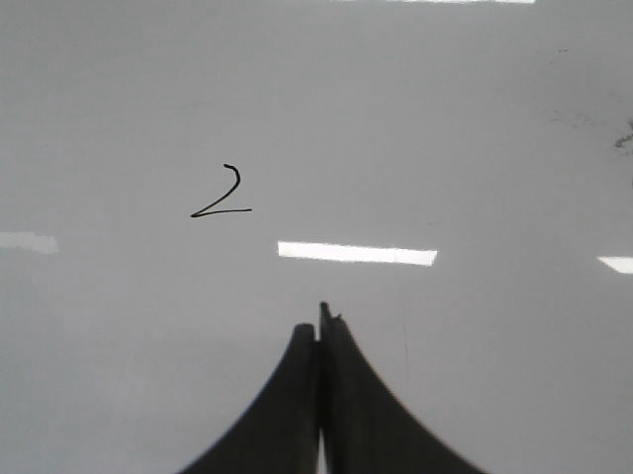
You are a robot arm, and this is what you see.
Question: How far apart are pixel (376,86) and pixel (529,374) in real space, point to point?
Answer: ~0.251m.

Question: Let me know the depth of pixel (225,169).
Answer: ~0.389m.

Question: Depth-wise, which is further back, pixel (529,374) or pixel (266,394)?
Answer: Pixel (529,374).

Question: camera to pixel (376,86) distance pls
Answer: ~0.403m.

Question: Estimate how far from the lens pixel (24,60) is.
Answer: ~0.407m.

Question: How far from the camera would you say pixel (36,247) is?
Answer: ~0.376m.

